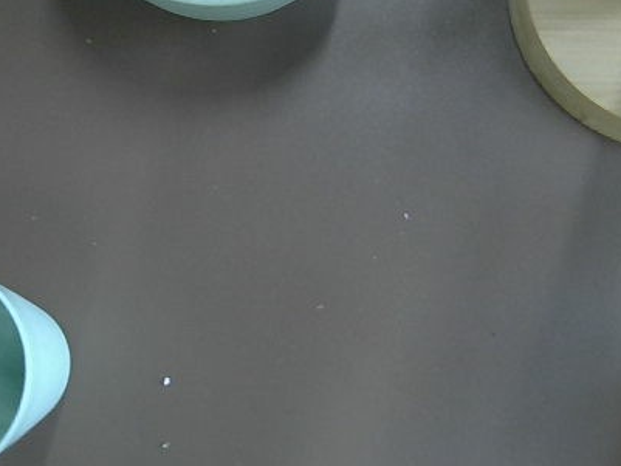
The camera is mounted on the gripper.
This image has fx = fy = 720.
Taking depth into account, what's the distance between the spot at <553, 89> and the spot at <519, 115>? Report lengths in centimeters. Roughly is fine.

It comes to 2 centimeters.

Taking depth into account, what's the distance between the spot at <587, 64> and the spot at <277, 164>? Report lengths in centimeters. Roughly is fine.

It comes to 14 centimeters.

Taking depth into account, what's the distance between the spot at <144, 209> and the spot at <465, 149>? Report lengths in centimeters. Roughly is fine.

It comes to 15 centimeters.

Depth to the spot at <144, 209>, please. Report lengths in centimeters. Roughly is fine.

Around 33 centimeters.

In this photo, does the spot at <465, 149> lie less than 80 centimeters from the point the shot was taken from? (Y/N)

Y.

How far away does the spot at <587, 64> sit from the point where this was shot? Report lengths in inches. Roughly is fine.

Close to 13 inches.

